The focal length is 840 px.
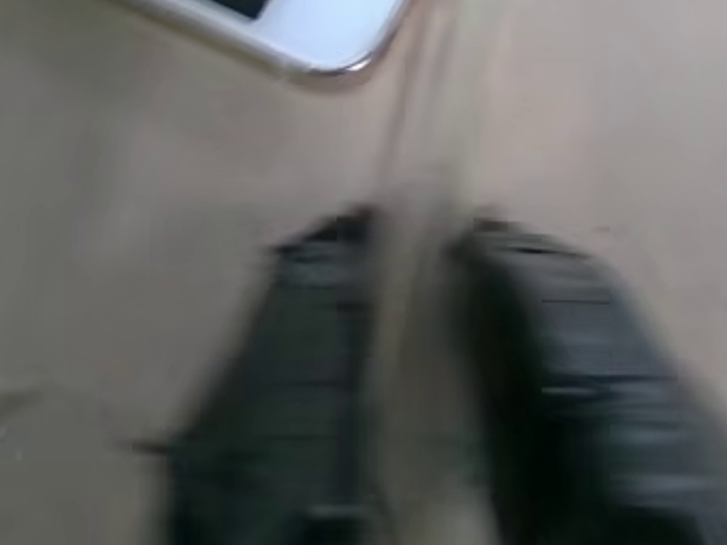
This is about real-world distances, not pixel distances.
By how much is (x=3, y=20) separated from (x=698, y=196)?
0.095m

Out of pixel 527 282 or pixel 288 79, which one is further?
pixel 288 79

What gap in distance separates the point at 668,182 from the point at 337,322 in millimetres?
54

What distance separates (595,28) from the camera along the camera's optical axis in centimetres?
11.2

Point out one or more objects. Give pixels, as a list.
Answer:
- clear case (702, 41)

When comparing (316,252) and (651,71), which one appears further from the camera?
(651,71)

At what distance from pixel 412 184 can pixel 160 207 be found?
32mm

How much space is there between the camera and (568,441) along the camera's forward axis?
65mm

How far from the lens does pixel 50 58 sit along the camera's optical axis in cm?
11.0

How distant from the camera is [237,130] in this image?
0.109 m

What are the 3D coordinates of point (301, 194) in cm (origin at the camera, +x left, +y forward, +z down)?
(0.8, 10.7, -1.0)

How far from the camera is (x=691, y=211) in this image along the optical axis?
0.105 meters

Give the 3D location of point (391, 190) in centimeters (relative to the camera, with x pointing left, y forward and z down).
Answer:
(-0.3, 10.7, -1.1)

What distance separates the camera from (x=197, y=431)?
0.063m

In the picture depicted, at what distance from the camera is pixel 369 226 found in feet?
0.340

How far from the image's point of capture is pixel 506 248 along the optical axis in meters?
0.091
